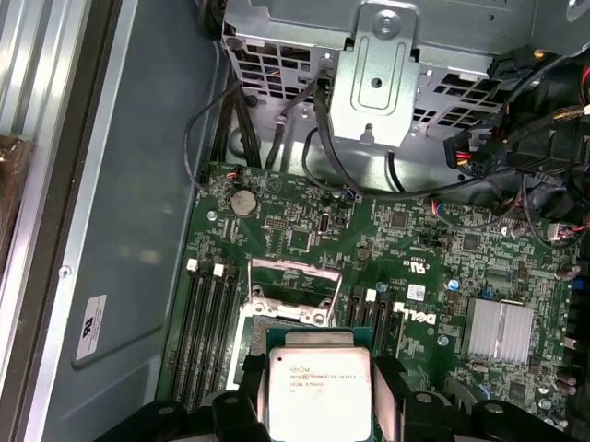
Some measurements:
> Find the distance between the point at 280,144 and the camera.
about 310 mm
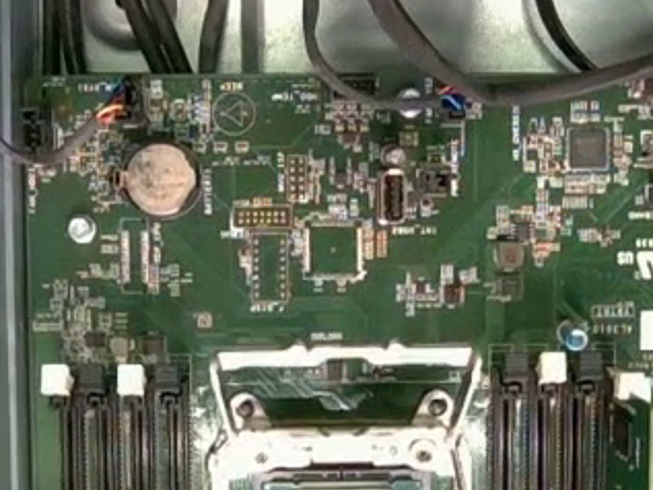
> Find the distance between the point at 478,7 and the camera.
about 246 mm
